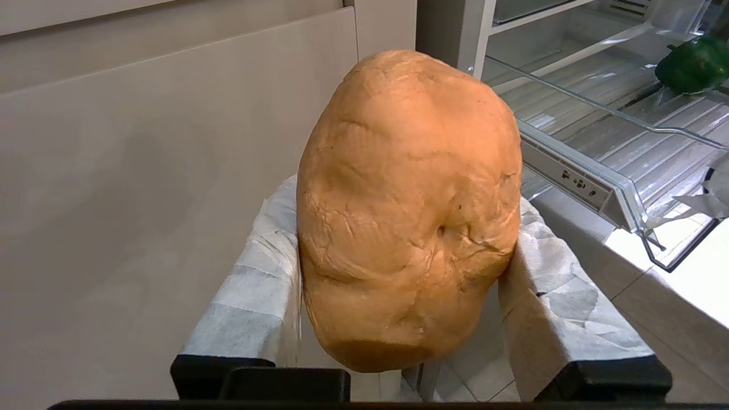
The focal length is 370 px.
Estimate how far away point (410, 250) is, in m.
0.107
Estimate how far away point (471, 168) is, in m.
0.103
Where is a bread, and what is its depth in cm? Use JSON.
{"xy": [408, 197], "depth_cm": 10.2}
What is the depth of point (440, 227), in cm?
11.3
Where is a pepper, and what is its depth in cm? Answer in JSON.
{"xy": [692, 70], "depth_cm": 56.2}
